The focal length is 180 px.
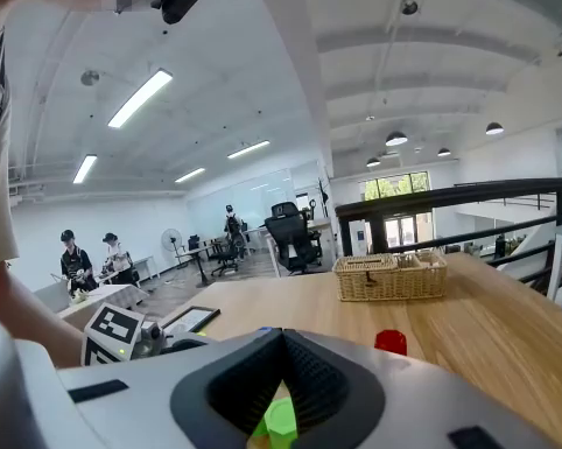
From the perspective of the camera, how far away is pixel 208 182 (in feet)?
20.217

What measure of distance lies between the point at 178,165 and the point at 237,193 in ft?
7.261

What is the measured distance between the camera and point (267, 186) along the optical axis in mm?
5539

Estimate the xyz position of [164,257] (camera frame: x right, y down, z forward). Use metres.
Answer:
(-3.862, 1.004, 5.196)

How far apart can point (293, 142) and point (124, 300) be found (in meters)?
5.330

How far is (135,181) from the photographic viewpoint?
4614 millimetres

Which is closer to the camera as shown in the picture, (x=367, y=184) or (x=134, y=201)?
(x=134, y=201)

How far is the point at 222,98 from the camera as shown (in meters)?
3.187

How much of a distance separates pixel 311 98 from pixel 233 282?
1932 millimetres

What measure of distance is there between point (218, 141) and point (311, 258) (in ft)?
14.735

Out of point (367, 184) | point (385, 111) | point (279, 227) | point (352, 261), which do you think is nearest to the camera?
point (352, 261)

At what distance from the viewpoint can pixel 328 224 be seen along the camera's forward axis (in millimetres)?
2367

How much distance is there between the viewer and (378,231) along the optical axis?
29.01 inches

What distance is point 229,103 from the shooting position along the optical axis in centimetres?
338.7

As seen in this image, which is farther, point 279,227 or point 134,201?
point 134,201

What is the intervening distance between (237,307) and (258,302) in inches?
3.05

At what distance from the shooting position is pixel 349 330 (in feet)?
1.111

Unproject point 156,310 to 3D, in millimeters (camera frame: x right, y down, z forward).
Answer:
(-2168, 1433, 2463)

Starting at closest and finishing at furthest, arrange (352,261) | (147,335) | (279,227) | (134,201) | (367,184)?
(147,335) < (352,261) < (279,227) < (134,201) < (367,184)

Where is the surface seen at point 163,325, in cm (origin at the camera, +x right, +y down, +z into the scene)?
(-41.0, 34.0, 48.5)

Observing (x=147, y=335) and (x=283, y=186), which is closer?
(x=147, y=335)

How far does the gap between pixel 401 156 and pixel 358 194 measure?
2099mm

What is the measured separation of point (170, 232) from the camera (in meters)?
5.509
